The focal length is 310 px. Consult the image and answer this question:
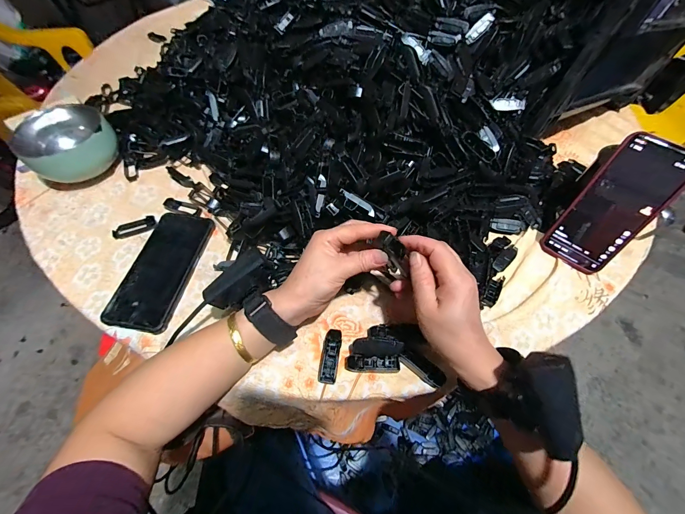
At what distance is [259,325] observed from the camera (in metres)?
0.296

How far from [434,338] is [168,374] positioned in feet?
0.825

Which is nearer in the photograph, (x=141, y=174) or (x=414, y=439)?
(x=141, y=174)

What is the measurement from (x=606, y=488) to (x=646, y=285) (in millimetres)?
1572

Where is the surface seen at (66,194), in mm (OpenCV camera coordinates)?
(-423, -96, 469)

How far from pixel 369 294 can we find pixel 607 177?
31.8 centimetres

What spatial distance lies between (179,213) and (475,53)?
49.8cm

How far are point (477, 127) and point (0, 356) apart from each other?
1.685 meters

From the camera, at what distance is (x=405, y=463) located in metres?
0.941

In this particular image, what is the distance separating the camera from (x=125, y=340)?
1.149ft

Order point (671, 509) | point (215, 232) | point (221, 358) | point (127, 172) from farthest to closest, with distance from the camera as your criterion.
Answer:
point (671, 509) > point (127, 172) > point (215, 232) > point (221, 358)

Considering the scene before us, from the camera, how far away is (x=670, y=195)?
34.3 cm

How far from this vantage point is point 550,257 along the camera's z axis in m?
0.415

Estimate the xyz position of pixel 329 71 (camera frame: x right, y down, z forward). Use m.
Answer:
(-0.019, -0.265, 0.436)

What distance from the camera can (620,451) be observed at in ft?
3.312

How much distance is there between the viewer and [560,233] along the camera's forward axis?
1.340 feet

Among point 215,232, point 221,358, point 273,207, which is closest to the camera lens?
point 221,358

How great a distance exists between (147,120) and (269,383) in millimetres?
470

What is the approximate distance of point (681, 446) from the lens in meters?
1.008

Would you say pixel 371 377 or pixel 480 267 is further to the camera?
pixel 480 267

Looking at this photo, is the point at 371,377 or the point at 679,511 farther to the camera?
the point at 679,511

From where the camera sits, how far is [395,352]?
32.8 cm

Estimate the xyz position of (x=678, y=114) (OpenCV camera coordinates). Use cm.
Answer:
(140.9, -59.9, 128.3)
